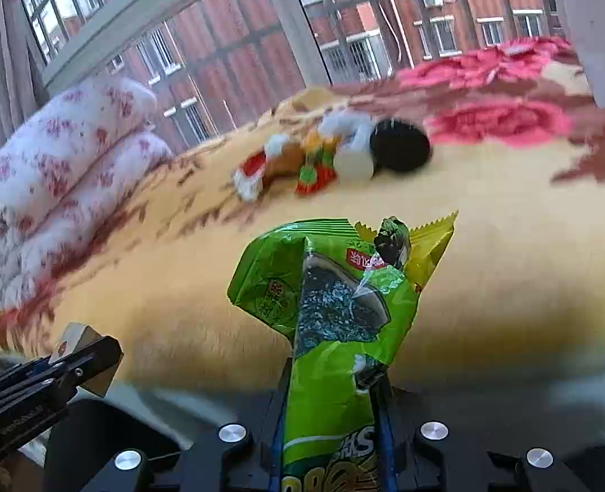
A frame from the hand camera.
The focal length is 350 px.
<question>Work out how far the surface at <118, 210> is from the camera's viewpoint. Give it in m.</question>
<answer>0.694m</answer>
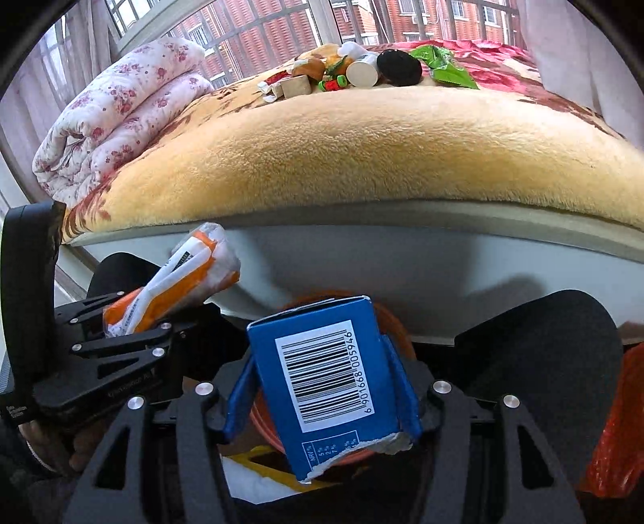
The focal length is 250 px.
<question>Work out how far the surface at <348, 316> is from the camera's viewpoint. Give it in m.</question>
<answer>0.095m</answer>
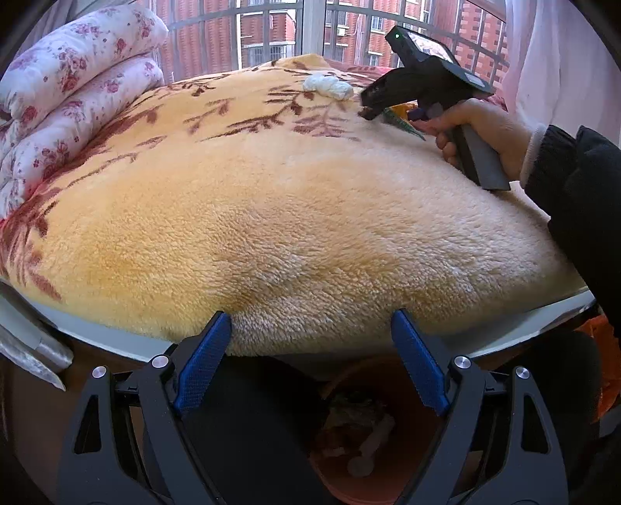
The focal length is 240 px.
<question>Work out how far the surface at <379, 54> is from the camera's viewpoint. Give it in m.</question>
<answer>0.578m</answer>
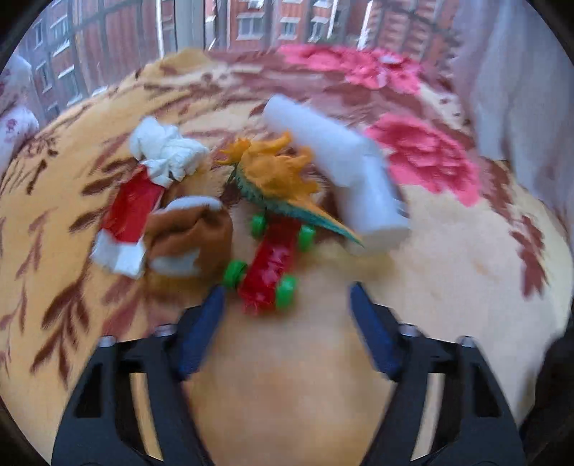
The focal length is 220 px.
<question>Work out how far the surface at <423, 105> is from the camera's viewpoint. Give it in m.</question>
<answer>0.324m</answer>
